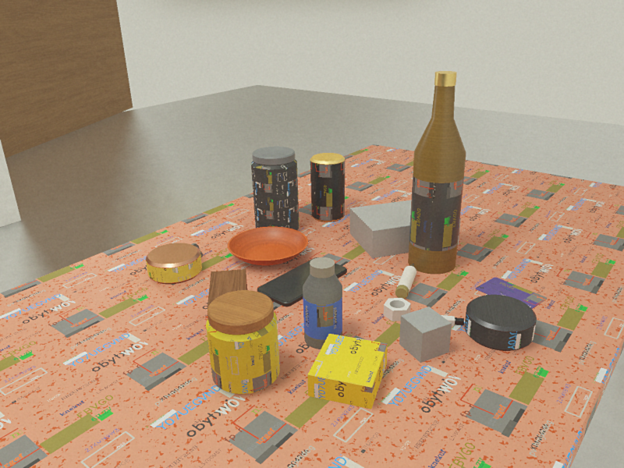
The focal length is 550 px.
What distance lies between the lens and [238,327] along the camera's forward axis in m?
0.571

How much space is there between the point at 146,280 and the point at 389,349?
1.329 ft

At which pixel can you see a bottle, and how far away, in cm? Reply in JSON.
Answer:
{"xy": [437, 185], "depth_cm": 79.8}

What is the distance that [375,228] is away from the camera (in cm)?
89.7

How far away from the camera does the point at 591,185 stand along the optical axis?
1.220 m

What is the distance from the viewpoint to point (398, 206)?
3.240 feet

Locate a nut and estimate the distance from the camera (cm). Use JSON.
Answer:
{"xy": [396, 308], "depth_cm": 73.6}

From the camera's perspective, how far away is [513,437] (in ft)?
1.786

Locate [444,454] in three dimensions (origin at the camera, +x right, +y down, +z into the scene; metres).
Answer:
(0.128, 0.212, 0.526)

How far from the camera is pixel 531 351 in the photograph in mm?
671

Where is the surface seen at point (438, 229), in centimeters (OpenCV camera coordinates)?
(19.1, -0.6, 82.6)

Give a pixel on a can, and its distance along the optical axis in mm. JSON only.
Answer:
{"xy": [327, 186], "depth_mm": 1024}

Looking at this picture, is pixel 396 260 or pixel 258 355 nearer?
pixel 258 355

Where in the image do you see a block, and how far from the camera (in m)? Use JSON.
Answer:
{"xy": [425, 334], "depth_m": 0.640}

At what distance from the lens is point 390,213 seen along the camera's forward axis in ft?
3.141

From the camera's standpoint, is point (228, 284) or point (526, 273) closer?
point (228, 284)

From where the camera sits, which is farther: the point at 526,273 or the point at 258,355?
the point at 526,273

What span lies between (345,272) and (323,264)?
20.6cm

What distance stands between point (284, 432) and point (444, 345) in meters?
0.228

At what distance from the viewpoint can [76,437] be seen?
1.829 ft

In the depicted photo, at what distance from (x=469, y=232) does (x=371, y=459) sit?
22.66 inches
